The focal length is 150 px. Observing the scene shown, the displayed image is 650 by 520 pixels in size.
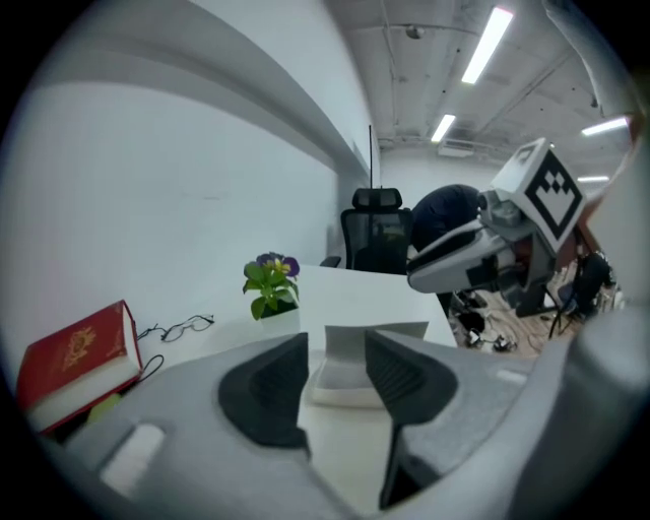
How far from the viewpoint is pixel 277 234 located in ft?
2.062

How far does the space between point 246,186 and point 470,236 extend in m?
0.580

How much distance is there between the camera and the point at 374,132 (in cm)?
250.5

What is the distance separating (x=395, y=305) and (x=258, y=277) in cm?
31.1

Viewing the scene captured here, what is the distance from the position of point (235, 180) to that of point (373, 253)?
0.892m

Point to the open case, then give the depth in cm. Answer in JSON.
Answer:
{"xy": [358, 359], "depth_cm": 21.3}

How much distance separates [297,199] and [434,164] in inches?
176.41

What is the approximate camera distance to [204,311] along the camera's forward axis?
0.314 metres

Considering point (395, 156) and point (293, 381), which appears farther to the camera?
point (395, 156)

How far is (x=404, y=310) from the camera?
1.072ft

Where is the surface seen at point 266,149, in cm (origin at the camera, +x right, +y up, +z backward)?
(-24.1, 42.2, -49.4)

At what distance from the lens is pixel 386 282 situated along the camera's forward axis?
1.529 ft

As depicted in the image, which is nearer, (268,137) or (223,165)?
(223,165)

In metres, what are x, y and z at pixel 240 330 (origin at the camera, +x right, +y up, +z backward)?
(-0.181, -0.147, -0.270)

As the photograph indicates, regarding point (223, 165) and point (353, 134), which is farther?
point (353, 134)

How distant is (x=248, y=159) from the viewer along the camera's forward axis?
1.416ft

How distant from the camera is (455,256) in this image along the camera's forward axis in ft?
0.370

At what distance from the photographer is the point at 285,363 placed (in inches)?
2.71
